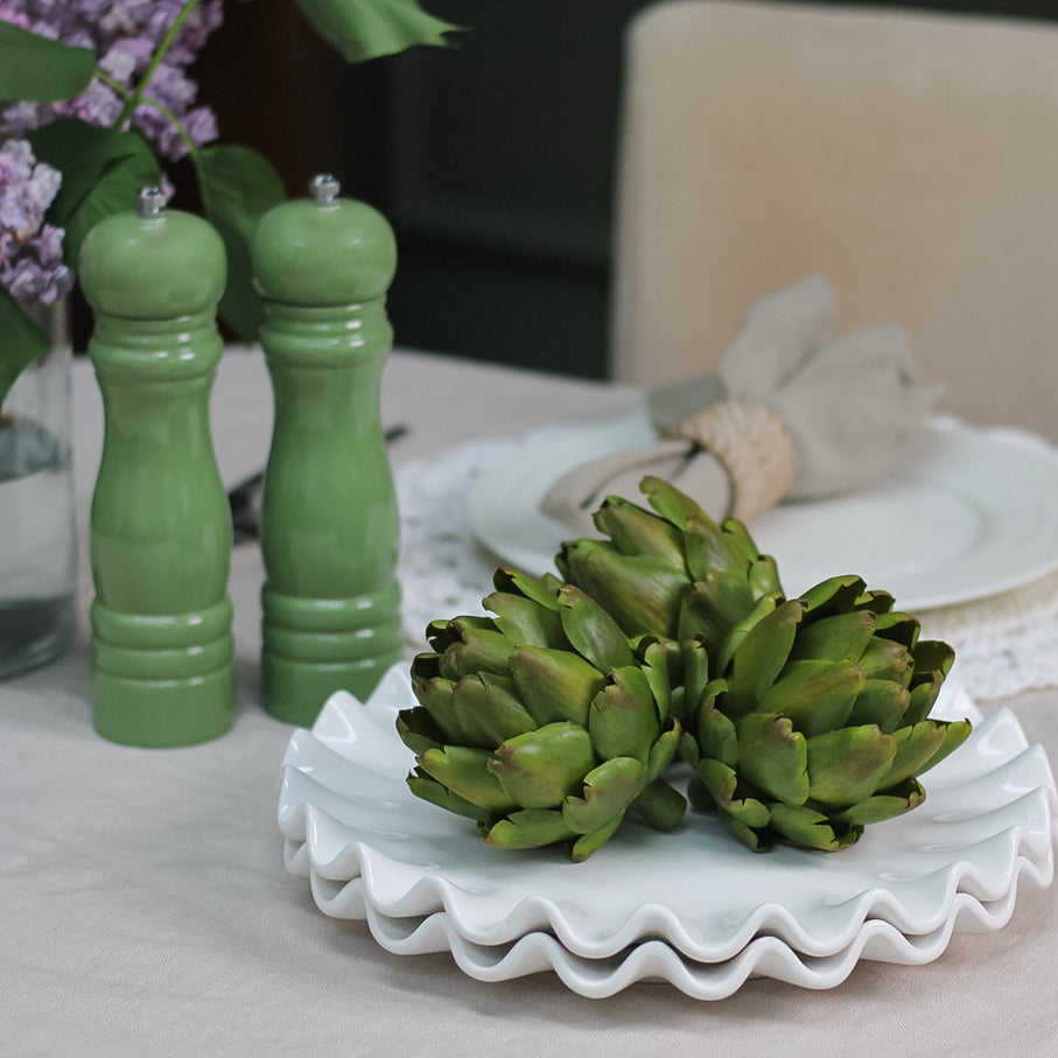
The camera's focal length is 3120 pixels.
Operator: gripper aperture needed for the green pepper mill at pixel 159,481? In cm, please.
Robot: 5
Operator: Of the two, the green pepper mill at pixel 159,481 and the folded napkin, which is closest to the camera?
Robot: green pepper mill
Operator: In the real world, how long is the stacked ruffled plate at pixel 654,871? In cm, please.
Robot: 26
